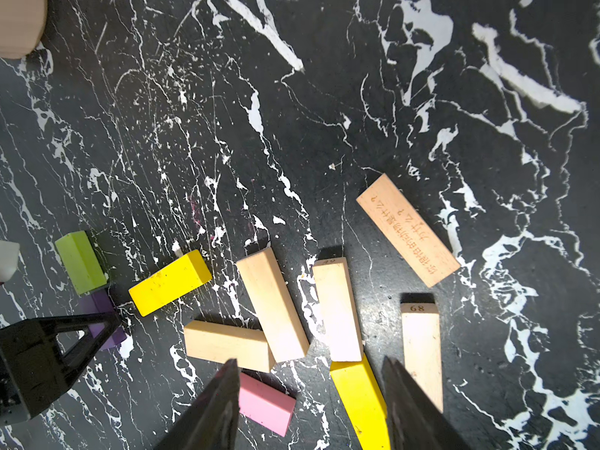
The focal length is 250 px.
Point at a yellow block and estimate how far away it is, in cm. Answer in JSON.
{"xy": [185, 274], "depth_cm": 22.9}
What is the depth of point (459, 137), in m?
0.161
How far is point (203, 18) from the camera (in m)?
0.195
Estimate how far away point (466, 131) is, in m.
0.159
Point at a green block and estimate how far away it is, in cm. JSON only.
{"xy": [75, 249], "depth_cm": 26.4}
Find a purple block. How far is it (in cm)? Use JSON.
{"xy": [95, 302], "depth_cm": 27.4}
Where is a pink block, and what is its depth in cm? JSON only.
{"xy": [265, 405], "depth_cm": 23.0}
